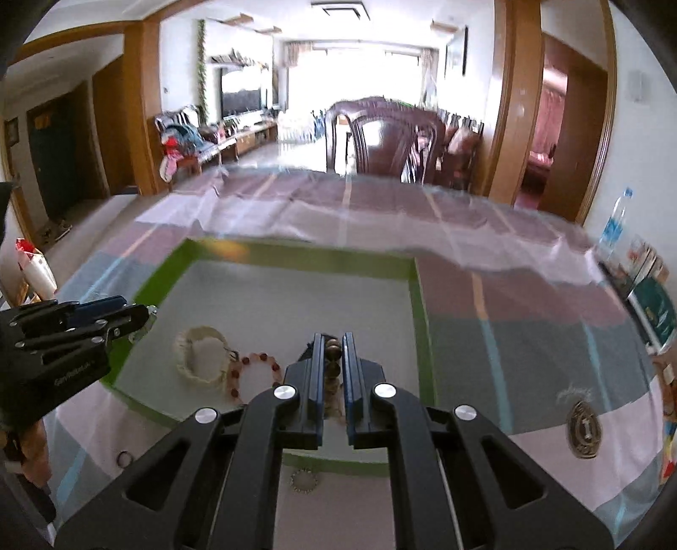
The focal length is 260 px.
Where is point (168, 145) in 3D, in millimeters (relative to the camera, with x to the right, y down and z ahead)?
(-1880, -1465, 2238)

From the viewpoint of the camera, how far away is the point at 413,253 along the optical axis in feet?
1.32

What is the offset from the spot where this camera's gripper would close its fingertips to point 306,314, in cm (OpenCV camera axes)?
(-3.4, 0.9, 16.7)

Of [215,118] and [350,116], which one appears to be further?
[215,118]

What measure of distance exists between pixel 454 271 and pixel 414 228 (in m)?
0.13

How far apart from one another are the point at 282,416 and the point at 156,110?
353.6 centimetres

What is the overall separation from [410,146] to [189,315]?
90.0cm

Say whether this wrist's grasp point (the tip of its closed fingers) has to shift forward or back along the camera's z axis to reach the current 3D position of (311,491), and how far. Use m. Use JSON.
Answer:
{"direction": "forward", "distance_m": 0.024}

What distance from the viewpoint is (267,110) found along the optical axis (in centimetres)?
440.5

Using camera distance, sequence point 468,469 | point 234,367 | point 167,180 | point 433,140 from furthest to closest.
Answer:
1. point 167,180
2. point 433,140
3. point 234,367
4. point 468,469

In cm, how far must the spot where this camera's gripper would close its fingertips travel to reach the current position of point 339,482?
13.4

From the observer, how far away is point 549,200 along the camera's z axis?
2.25m

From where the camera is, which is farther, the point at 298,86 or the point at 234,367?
the point at 298,86

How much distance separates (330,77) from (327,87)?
245 millimetres

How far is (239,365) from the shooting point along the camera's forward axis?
0.24m

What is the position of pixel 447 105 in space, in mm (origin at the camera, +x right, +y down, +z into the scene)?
(1810, -2712, 3242)

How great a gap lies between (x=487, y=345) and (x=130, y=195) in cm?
403.5

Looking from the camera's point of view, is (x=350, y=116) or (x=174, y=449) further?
(x=350, y=116)

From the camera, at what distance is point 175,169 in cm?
241.9

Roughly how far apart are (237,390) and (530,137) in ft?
7.84

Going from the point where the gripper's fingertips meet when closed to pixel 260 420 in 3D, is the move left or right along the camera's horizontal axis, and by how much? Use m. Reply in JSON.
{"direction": "left", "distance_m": 0.022}

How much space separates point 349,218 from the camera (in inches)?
18.96

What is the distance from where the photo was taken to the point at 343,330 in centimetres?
28.1

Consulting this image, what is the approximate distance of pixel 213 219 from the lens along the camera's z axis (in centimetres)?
47.0

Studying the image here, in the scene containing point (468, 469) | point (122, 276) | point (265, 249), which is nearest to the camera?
point (468, 469)

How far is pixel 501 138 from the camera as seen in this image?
1.57m

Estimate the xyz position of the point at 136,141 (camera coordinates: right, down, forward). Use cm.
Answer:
(-237.9, -160.8, 213.8)
